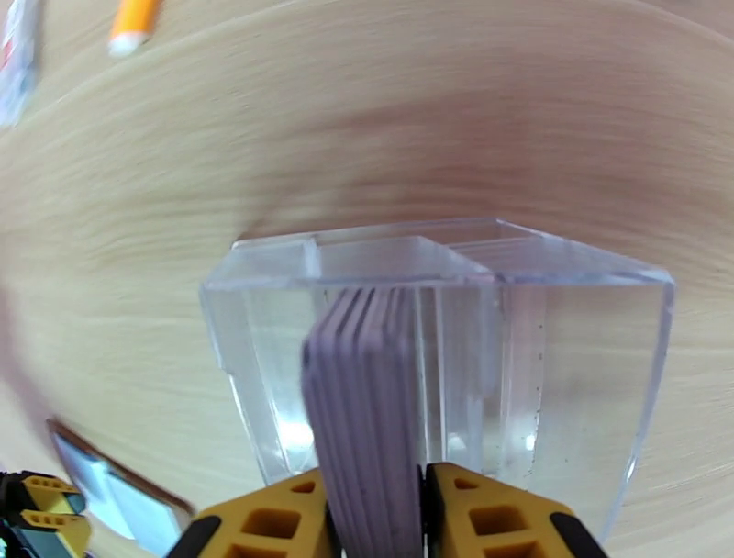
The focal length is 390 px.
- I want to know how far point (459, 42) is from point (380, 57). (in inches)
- A straight line from point (459, 42) to point (380, 57) would be 1.0 in long.
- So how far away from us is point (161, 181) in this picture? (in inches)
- Point (161, 181) sits 5.1 in from the camera.
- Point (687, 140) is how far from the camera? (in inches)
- Along the camera's viewing axis, point (687, 140) is 3.6 in out.
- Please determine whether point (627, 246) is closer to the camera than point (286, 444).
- Yes.
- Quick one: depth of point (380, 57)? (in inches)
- Seen from the camera, point (380, 57) lies at a depth of 4.1 in.
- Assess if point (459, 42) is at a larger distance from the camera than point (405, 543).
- Yes.
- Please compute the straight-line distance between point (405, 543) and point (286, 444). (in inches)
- Going straight from point (405, 543) to point (286, 444) covers 4.1 in.
